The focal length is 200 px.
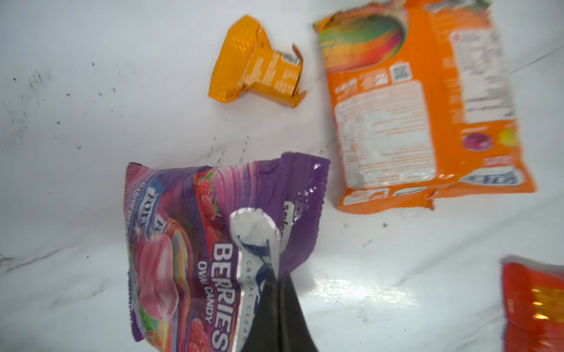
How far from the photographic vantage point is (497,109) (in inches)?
5.01

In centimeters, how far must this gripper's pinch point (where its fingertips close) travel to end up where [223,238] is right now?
3.3

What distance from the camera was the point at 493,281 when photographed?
15.3cm

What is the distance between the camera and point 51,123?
183 millimetres

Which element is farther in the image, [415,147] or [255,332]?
[415,147]

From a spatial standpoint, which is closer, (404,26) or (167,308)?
(167,308)

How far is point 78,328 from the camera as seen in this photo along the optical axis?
168 mm

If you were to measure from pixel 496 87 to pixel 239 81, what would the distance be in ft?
0.58

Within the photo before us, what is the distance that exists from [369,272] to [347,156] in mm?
90

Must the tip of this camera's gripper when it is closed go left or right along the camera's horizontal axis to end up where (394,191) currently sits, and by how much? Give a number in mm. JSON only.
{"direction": "right", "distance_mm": 78}

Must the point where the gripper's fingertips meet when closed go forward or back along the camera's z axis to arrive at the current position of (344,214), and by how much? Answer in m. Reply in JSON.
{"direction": "forward", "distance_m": 0.068}

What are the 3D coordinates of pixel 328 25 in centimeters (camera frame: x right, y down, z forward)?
(3.9, -10.8, 15.6)

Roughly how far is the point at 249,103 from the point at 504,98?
0.18m

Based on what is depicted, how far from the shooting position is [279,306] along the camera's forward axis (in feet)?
0.24

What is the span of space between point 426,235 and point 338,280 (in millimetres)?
78

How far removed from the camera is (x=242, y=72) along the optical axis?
159 millimetres

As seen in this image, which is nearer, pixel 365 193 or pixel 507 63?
pixel 365 193

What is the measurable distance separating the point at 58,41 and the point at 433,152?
0.33 m

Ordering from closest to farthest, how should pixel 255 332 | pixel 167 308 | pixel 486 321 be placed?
pixel 255 332
pixel 167 308
pixel 486 321

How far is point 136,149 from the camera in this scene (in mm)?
176

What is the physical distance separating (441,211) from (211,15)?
254mm

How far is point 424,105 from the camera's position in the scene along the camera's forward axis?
0.13 m

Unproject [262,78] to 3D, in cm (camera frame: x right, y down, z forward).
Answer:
(-1.4, -6.9, 15.7)

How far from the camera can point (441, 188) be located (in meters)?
0.14

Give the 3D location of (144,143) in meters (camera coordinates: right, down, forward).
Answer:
(-0.120, -0.023, 0.176)

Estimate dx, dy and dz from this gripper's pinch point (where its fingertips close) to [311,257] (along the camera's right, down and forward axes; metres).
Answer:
(0.027, 0.015, 0.067)

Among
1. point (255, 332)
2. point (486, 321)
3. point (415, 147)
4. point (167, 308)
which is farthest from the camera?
point (486, 321)
